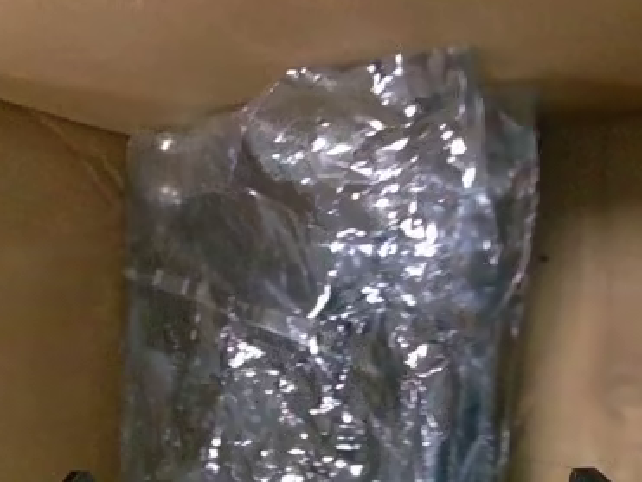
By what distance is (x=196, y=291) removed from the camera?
24.8cm

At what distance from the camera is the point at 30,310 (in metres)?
0.246

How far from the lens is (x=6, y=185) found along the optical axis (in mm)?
237

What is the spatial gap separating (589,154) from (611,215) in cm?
2.1

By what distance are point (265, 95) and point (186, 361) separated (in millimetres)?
103

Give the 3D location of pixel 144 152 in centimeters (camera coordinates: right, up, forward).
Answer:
(-7.1, 3.5, 27.0)

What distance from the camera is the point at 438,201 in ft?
0.612

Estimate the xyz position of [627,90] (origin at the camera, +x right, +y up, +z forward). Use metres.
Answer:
(0.088, 0.043, 0.194)

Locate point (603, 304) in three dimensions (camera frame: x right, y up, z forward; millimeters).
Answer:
(89, -20, 218)

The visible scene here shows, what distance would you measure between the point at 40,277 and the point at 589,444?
0.196 metres

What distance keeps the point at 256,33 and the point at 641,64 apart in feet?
0.327

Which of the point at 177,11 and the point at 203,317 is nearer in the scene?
the point at 177,11

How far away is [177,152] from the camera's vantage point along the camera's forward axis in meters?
0.255

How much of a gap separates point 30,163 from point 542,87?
178 millimetres

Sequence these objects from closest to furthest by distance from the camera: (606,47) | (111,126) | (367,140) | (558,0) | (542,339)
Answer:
(558,0) < (606,47) < (367,140) < (542,339) < (111,126)

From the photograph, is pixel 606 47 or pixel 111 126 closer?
pixel 606 47

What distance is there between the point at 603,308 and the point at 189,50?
14.9 centimetres

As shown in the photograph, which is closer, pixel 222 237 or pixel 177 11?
pixel 177 11

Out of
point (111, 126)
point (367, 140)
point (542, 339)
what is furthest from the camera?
point (111, 126)

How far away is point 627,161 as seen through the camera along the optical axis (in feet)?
0.712

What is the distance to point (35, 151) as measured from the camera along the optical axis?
0.808ft

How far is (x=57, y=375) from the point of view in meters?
0.256

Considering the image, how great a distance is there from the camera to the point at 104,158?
27.2cm
